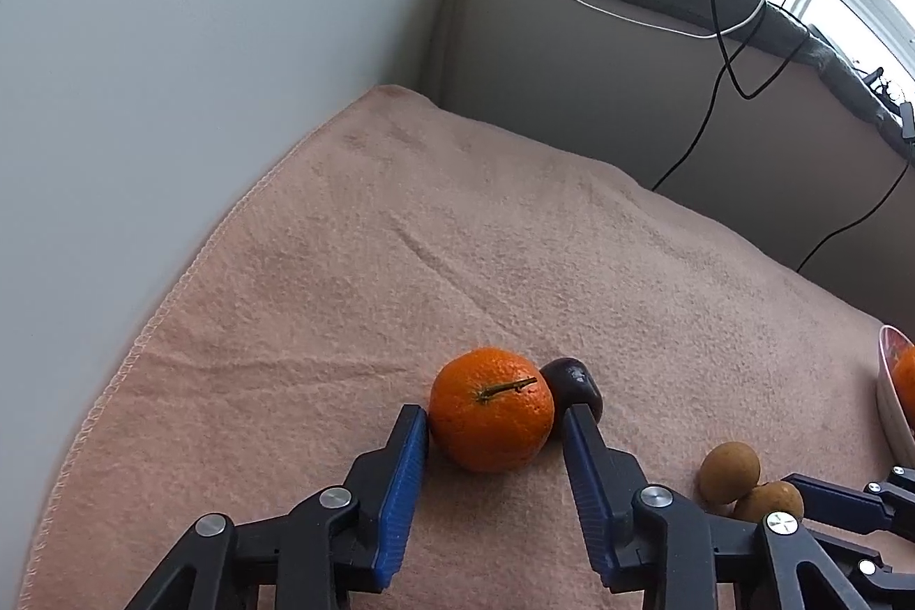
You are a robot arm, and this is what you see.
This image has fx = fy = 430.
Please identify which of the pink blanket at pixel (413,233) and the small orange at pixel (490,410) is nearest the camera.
It's the small orange.
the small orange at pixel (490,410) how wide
0.035 m or so.
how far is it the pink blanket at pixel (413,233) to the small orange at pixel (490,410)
Roughly 0.095 m.
